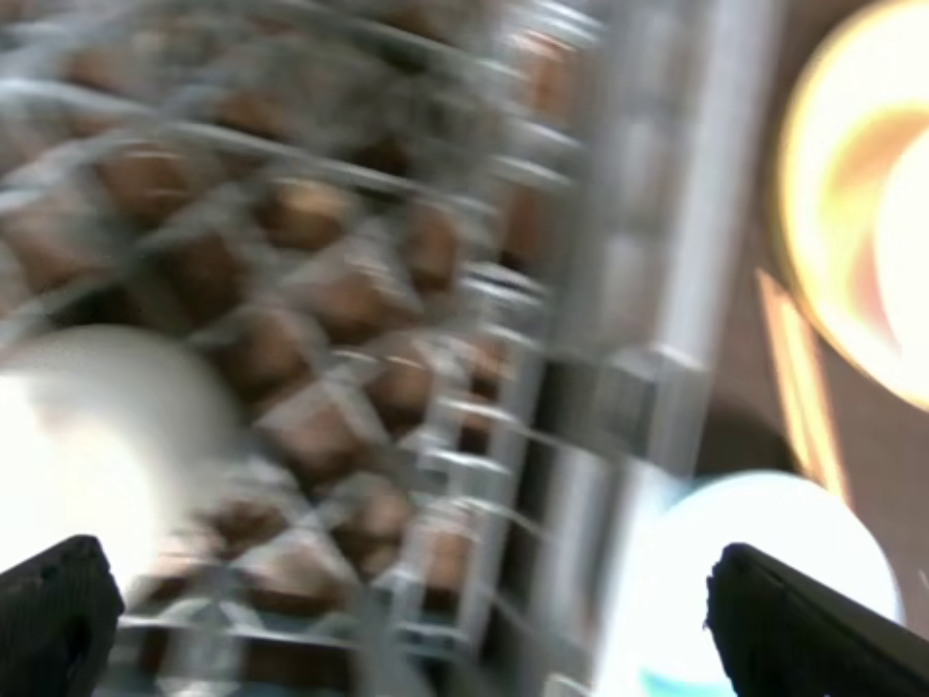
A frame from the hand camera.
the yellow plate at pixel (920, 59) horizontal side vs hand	Right.
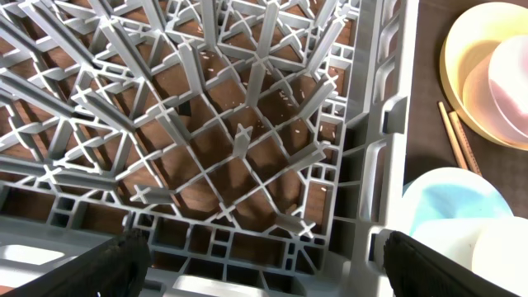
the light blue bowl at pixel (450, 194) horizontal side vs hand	Right.
